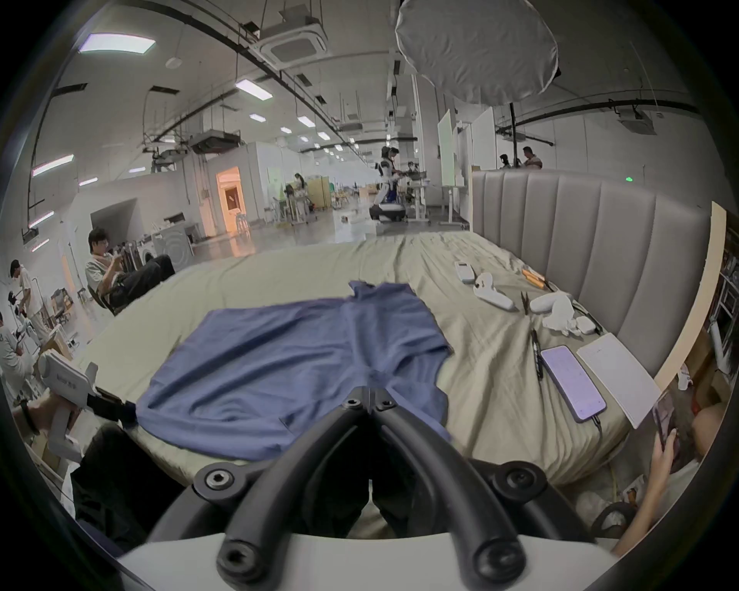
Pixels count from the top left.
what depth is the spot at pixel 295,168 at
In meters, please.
6.414 meters
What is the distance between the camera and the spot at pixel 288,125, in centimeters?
560.3 centimeters
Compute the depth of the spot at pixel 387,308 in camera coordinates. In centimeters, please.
50.0 centimeters
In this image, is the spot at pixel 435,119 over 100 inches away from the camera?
yes
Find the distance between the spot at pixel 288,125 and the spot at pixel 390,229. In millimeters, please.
5984 millimeters
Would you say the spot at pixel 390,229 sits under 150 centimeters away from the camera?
no
